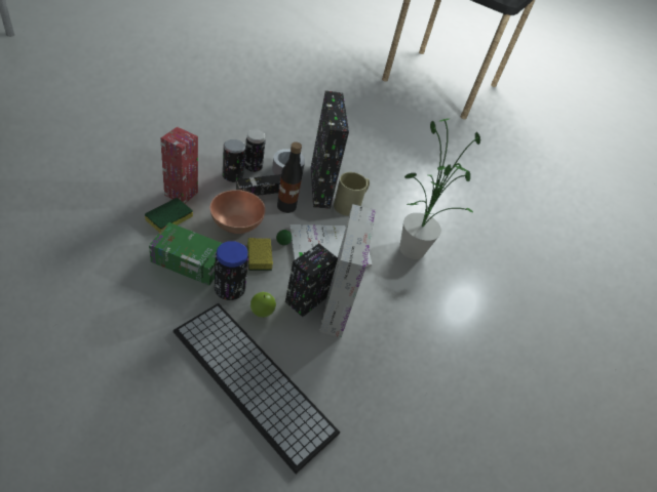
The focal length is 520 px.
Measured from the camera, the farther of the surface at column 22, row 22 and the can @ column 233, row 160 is the surface at column 22, row 22.
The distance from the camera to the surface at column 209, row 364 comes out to 1.17 meters.
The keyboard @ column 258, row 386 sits 1.15 meters from the camera.
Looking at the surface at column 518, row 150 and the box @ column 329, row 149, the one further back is the surface at column 518, row 150.
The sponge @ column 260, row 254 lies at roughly 1.40 meters from the camera.
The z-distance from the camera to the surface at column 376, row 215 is 1.64 meters.
